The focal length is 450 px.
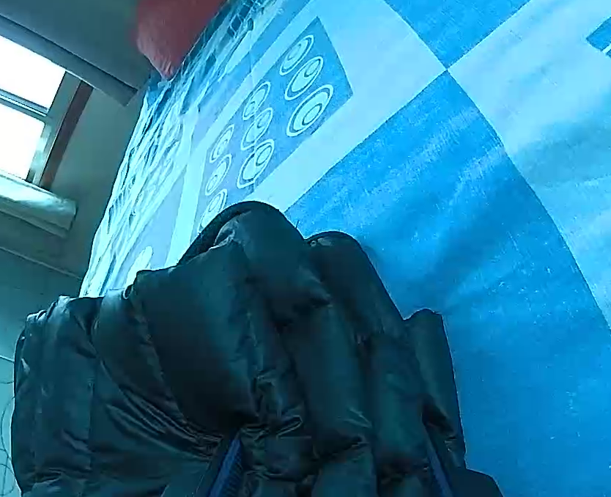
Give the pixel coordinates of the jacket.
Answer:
[262, 352]

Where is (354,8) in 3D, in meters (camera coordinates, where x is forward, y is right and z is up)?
(0.261, 0.028, 0.157)

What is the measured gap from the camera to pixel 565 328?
0.270ft

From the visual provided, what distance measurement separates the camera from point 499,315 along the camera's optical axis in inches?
3.87

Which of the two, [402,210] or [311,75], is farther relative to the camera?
[311,75]

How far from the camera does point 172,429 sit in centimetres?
11.9

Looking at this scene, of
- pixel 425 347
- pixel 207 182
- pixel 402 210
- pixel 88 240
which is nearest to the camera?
pixel 425 347

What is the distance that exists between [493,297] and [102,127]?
2073mm

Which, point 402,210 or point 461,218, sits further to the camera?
point 402,210

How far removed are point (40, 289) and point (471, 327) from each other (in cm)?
270.0

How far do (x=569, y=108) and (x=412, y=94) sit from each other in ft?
0.239

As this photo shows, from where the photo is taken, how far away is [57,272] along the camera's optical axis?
2.433 meters

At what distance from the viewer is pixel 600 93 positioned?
0.094 m

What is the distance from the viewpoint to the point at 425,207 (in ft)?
0.441

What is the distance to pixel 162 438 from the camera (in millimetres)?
119

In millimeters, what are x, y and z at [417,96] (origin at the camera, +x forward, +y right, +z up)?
(162, 41, 59)

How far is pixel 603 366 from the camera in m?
0.072

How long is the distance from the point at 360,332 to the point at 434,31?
136mm
